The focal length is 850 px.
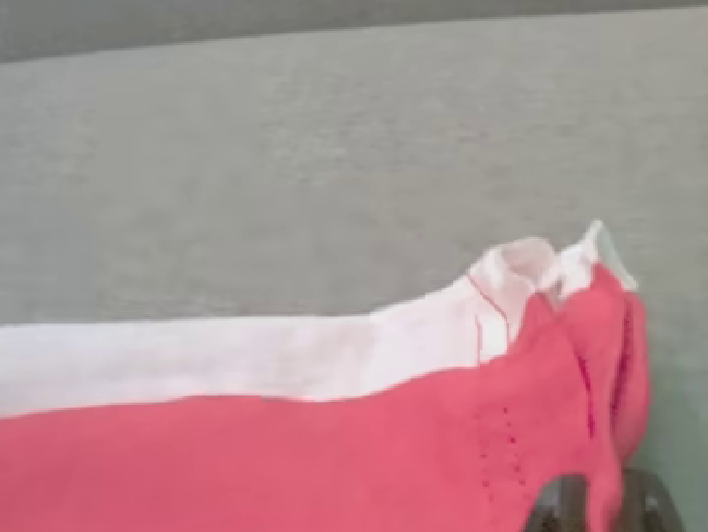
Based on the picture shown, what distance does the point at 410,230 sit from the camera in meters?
0.200

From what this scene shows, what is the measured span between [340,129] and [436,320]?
0.088 meters

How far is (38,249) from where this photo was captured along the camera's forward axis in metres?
0.231

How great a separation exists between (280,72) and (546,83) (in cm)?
7.9

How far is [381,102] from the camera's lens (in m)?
0.244

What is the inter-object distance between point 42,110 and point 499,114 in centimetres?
13.7

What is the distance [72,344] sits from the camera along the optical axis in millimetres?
198

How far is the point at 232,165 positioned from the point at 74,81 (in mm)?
84

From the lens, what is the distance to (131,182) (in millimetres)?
243

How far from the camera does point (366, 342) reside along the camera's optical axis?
0.174 m

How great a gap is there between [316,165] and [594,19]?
9.4 centimetres

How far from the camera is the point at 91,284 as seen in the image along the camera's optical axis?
0.707ft

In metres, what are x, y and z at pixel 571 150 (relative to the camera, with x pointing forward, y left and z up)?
(0.209, -0.052, 0.029)

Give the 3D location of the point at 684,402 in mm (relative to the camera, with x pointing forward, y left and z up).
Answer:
(146, -59, -24)

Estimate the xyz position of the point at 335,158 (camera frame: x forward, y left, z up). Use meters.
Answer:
(0.230, 0.004, 0.026)

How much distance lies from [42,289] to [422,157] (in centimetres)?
9.2

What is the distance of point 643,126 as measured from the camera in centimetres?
21.0

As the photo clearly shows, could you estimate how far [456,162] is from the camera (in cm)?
21.6
